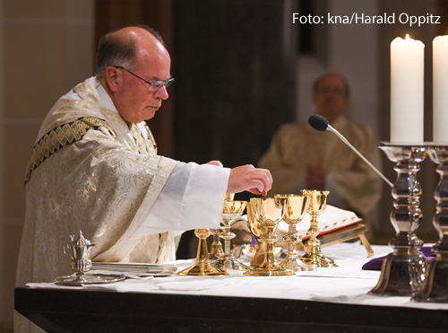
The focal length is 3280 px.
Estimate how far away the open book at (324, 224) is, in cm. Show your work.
Opposite edges: (278, 229), (361, 220)
Real size ≈ 22.7 cm
Size in the image = √((361 - 278)² + (229 - 220)²) = 83 px
Distance from the camera = focal length · real size / size in the image = 3280 · 22.7 / 83 = 897.1 cm
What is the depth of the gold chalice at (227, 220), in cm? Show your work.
Opposite edges: (231, 200), (231, 270)
Real size ≈ 17.9 cm
Size in the image = 270 - 200 = 70 px
Distance from the camera = focal length · real size / size in the image = 3280 · 17.9 / 70 = 838.7 cm
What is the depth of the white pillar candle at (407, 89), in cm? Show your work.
Opposite edges: (407, 34), (406, 143)
Real size ≈ 26.4 cm
Size in the image = √((407 - 406)² + (143 - 34)²) = 109 px
Distance from the camera = focal length · real size / size in the image = 3280 · 26.4 / 109 = 794.4 cm
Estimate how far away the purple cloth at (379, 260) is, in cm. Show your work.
Opposite edges: (361, 266), (434, 252)
Real size ≈ 19.1 cm
Size in the image = √((434 - 361)² + (266 - 252)²) = 74 px
Distance from the camera = focal length · real size / size in the image = 3280 · 19.1 / 74 = 846.6 cm
